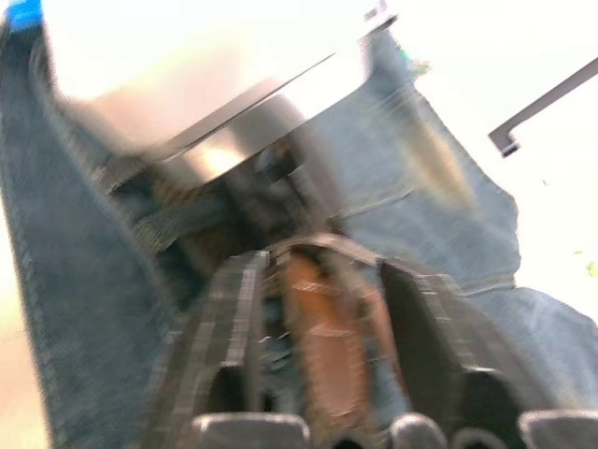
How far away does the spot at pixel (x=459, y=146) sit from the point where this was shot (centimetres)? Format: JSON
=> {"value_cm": 43.0}
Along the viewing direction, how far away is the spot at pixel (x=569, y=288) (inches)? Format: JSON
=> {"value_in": 16.4}
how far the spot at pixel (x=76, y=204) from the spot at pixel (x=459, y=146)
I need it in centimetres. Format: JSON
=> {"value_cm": 41.0}
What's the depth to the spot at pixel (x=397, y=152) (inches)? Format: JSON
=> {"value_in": 12.5}
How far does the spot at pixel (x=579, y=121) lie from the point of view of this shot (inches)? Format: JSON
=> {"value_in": 24.6}
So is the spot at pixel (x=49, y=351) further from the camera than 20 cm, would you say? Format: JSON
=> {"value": false}
